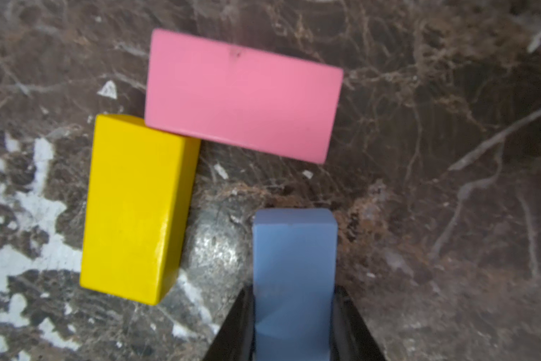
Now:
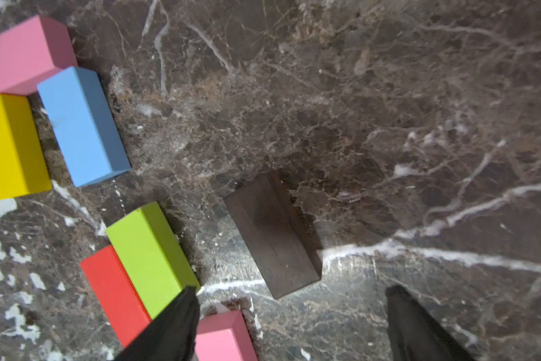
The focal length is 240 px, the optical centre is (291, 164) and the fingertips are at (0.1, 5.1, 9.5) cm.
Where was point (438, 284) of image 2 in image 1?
out of view
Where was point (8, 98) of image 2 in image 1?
[188, 150]
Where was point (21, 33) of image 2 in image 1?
[292, 72]
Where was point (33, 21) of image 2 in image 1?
[326, 74]
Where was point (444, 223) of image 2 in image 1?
out of view
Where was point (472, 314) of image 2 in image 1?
out of view
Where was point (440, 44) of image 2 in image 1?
out of view
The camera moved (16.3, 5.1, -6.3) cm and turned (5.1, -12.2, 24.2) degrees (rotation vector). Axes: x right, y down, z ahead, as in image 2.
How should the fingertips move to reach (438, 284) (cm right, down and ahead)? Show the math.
In image 1: out of view, so can't triangulate
Depth ≈ 12.8 cm
Right of the camera ≈ 7.9 cm
Down from the camera ≈ 6.0 cm
From the fingertips = (right, down, depth) - fingertips = (7.9, 6.0, 12.8) - (0.1, 5.1, 9.5) = (7.8, 0.9, 3.3) cm
If I closed now, would that point be between the fingertips? no
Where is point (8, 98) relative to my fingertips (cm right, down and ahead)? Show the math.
In image 1: (188, 150)
Lens distortion: small
Without the rotation = (188, 150) rotated by (-5.1, 12.2, -24.2) degrees = (250, 202)
Shift in x = 250 - 8 = 242 px
Pixels from centre = 250 - 291 = -41 px
Depth = (focal length × move right - pixels from centre × move ahead) / shift = (240 × 16.3 - (-41) × (-6.3)) / 242 = (3912 - 258.3) / 242 = 3653.7 / 242 = 15.1 cm
Right of the camera ≈ -17.9 cm
Down from the camera ≈ -3.9 cm
From the fingertips = (right, down, depth) - fingertips = (-17.9, -3.9, 15.1) - (0.1, 5.1, 9.5) = (-18.0, -9.0, 5.6) cm
If I closed now, would that point be between the fingertips? no
